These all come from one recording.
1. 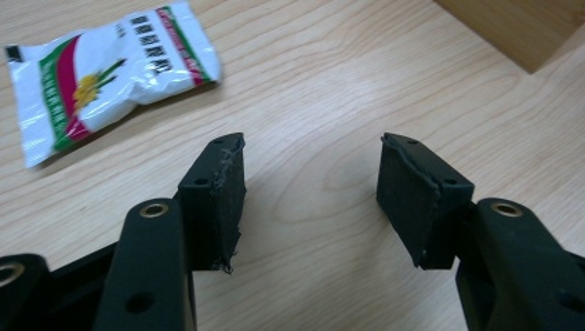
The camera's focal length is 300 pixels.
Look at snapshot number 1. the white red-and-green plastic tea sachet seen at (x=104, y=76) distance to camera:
11.6 cm
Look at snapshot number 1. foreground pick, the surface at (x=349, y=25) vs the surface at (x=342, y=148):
the surface at (x=342, y=148)
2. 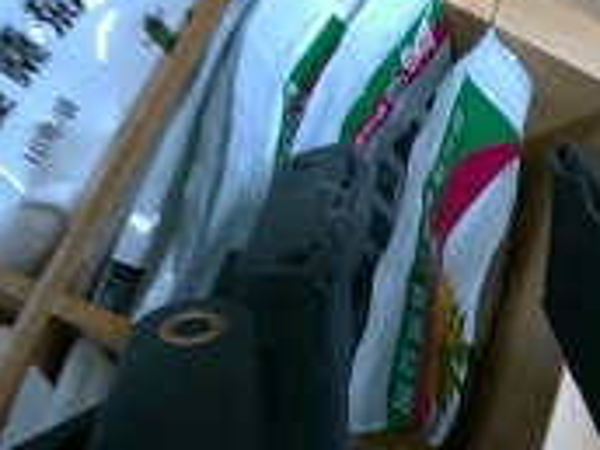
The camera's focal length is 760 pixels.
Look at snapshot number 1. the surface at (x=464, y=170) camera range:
11.3 cm
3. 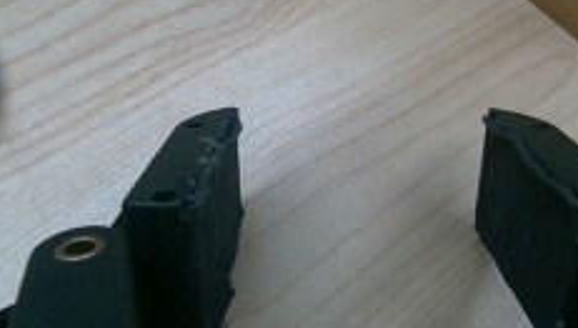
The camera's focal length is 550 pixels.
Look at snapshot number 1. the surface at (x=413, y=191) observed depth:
7.3 cm
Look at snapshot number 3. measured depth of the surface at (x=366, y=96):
12.2 cm
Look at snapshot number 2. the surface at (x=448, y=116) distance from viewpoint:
11.7 cm
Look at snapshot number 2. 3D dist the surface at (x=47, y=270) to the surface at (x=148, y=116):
2.7 cm
